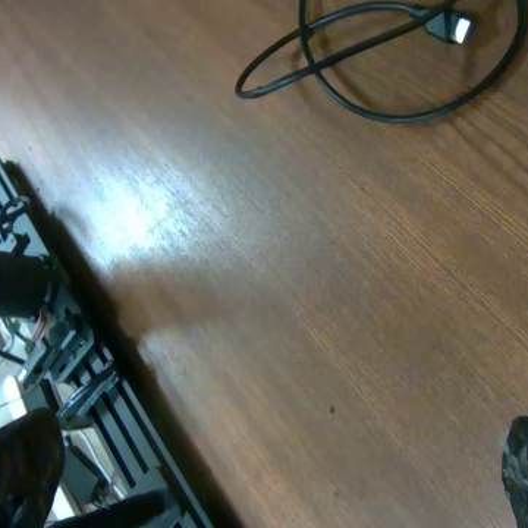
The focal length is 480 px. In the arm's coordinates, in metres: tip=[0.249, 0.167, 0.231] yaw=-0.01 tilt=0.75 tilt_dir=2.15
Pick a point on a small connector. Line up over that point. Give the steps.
Small connector: pixel (449, 27)
Where the gripper would land: (462, 375)
Offset right in the picture ≈ 0.007 m, after correcting for the viewing angle (in raw pixels, the point is left of the landing spot)
Offset up in the picture ≈ 0.241 m
Picture right, in the arm's axes = (cos(yaw), sin(yaw)) = (cos(-0.01), sin(-0.01)) = (1.000, -0.010)
Picture up, in the arm's axes = (-sin(yaw), cos(yaw)) = (0.010, 1.000)
Move = offset right × picture right + offset up × picture up = 0.007 × (1.000, -0.010) + 0.241 × (0.010, 1.000) = (0.009, 0.241) m
New position = tip + move = (0.249, 0.167) + (0.009, 0.241) = (0.258, 0.408) m
Length of the move = √(0.009² + 0.241²) = 0.241 m
Lined up before the move (within 0.02 m)? 0.241 ≥ 0.02, so no
